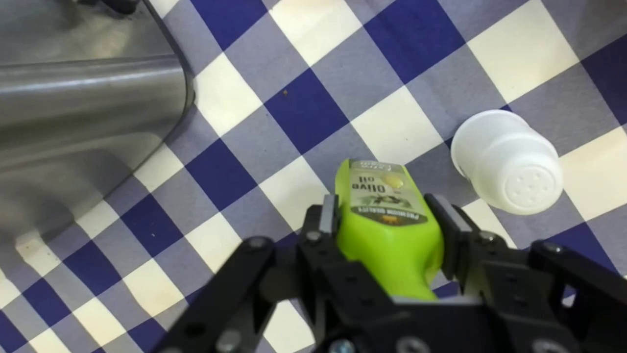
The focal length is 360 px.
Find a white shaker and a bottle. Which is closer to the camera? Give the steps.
White shaker: pixel (509, 162), depth: about 15.8 cm
Bottle: pixel (389, 240), depth: about 13.4 cm
Comparison: 13.4 < 15.8
Closer to the camera: bottle
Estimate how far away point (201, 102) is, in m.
0.257
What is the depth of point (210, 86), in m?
0.252
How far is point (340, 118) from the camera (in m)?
0.238
